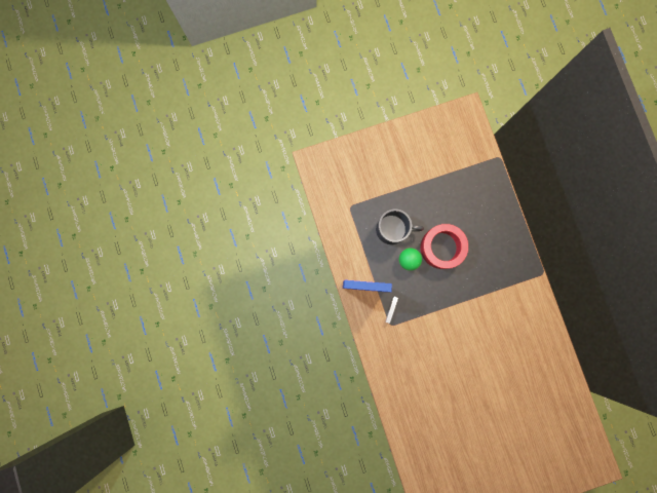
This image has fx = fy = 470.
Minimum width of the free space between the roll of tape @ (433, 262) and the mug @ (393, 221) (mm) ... 13mm
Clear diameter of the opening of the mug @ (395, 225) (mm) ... 72mm
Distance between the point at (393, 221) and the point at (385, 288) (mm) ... 226mm
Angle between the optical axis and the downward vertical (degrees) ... 5°
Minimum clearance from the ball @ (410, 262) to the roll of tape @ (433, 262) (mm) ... 8mm
